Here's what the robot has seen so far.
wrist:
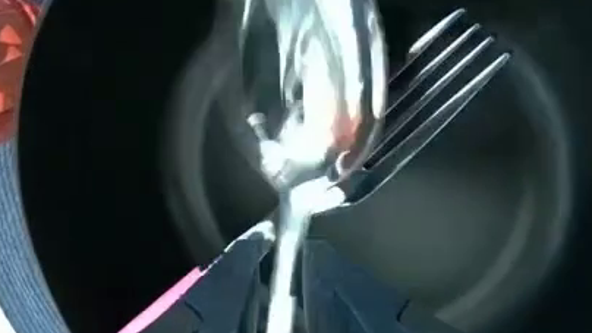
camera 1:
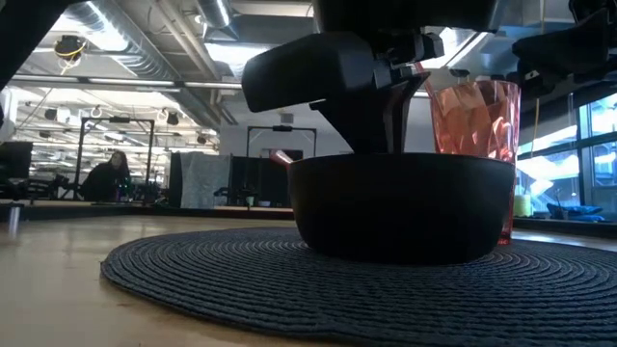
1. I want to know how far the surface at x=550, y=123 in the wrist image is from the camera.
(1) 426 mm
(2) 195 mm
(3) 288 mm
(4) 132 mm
4
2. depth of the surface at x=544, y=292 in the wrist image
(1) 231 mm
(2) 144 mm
2
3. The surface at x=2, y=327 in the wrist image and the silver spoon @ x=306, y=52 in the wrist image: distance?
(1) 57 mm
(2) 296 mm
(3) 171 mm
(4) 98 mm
2
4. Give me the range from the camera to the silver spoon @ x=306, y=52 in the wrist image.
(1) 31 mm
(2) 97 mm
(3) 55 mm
2
